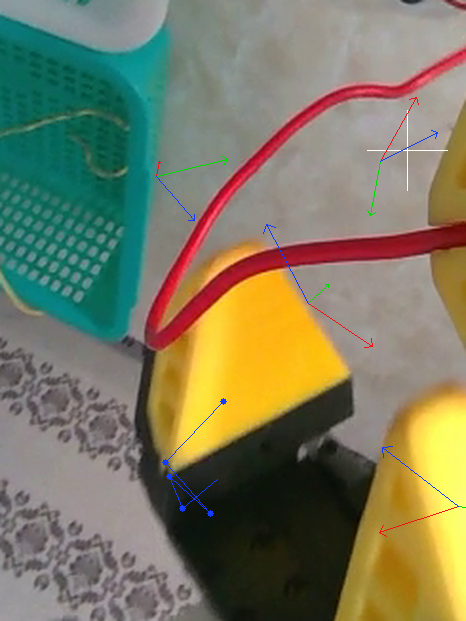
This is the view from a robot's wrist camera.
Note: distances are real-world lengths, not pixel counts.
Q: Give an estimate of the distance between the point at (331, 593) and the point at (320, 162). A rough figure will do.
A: 37 centimeters
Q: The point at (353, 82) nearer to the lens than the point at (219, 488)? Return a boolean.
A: false
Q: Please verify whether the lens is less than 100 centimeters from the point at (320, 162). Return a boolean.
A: true
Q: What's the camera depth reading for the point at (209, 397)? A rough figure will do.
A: 19 centimeters
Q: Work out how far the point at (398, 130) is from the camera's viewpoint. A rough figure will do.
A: 47 centimeters
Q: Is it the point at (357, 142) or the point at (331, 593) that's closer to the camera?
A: the point at (331, 593)
